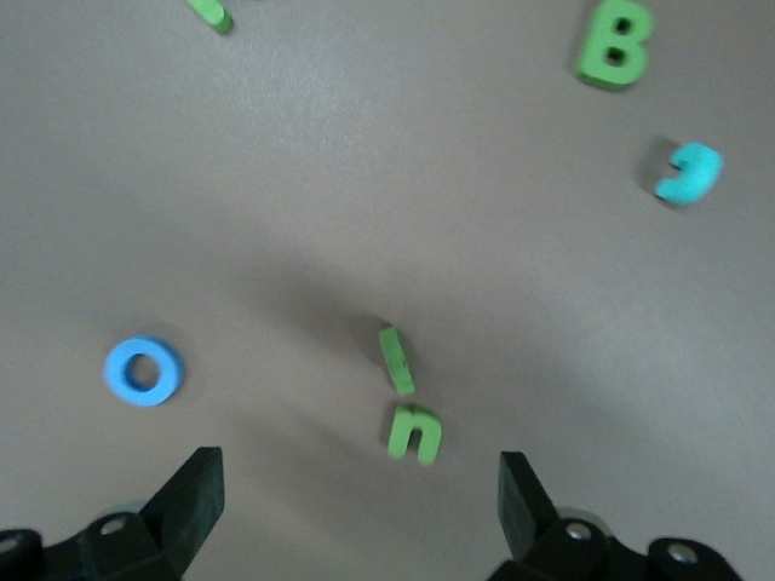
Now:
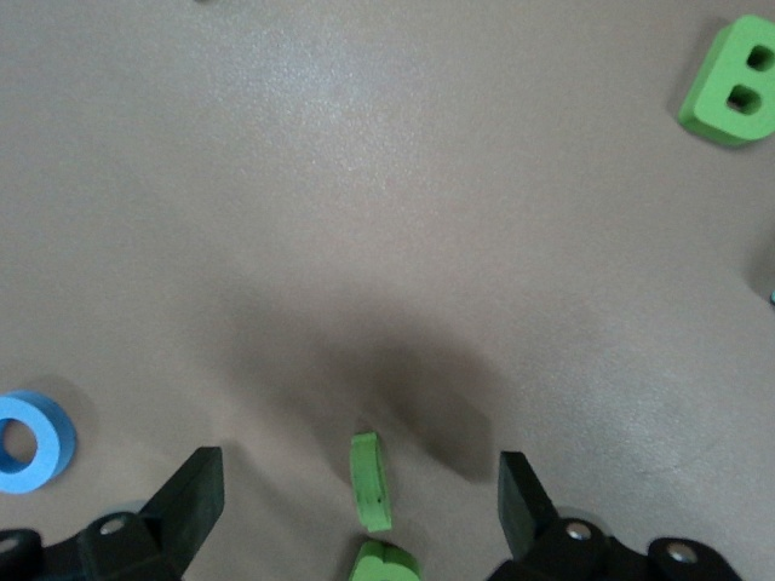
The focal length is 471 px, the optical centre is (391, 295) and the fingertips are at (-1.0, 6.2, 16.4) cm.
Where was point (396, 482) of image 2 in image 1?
[413, 360]
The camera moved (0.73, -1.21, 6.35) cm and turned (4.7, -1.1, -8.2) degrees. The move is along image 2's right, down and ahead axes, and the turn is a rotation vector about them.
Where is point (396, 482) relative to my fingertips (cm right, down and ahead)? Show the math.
Same point in image 1: (413, 360)
Lens distortion: small
Without the rotation = (413, 360) rotated by (-4.7, 1.1, 8.2) degrees = (410, 403)
Parallax in y = 403 - 482 = -79 px
Pixels from centre = 403 - 295 = 108 px
Depth = (focal length · move down - pixels from centre · move ahead) / parallax = (471 · (-1.21) - 108 · 6.35) / (-79) = (-569.91 - 685.8) / (-79) = -1255.71 / (-79) = 15.9 cm
Right of the camera = (x - centre x) · depth / focal length = (396 - 391) · 15.9 / 471 = 0.2 cm
Down from the camera = (y - centre y) · depth / focal length = (482 - 295) · 15.9 / 471 = 6.3 cm
Offset = (right, down, depth) - fingertips = (0.2, 6.3, 15.9) - (-1.0, 6.2, 16.4) = (1.2, 0.1, -0.5) cm
Between the fingers? yes
